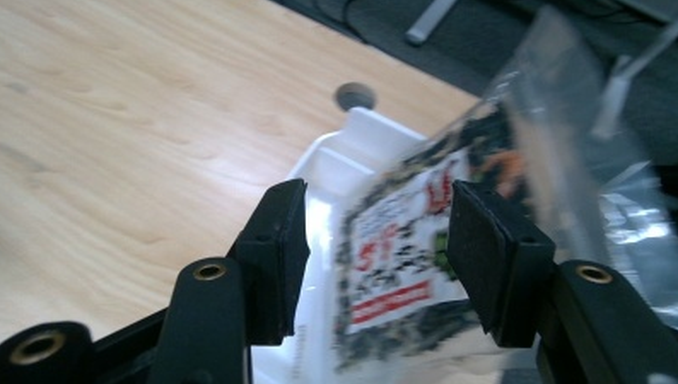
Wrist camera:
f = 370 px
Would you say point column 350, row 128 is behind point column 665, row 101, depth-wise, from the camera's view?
Nope
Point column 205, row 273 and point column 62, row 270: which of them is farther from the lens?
I think point column 62, row 270.
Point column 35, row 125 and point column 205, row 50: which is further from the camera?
The farther one is point column 205, row 50.
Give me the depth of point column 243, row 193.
375 millimetres from the camera.
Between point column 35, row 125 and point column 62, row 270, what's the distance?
Roughly 165 millimetres.
